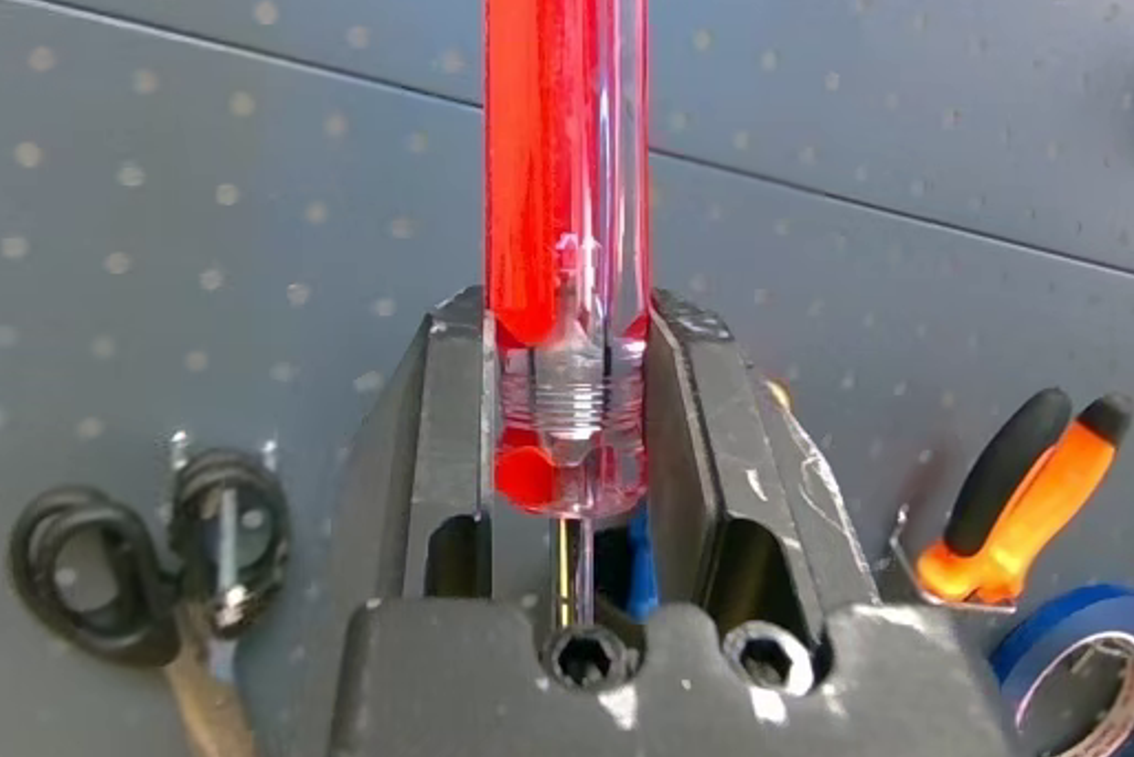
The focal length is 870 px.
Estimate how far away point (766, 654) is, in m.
0.06
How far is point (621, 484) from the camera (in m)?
0.11
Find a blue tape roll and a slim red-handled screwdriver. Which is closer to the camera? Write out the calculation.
Blue tape roll: at (1082, 694), depth ≈ 39.8 cm
Slim red-handled screwdriver: at (568, 162), depth ≈ 11.1 cm
Compare the depths: 11.1 < 39.8
Closer: slim red-handled screwdriver
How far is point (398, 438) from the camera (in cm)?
9.3
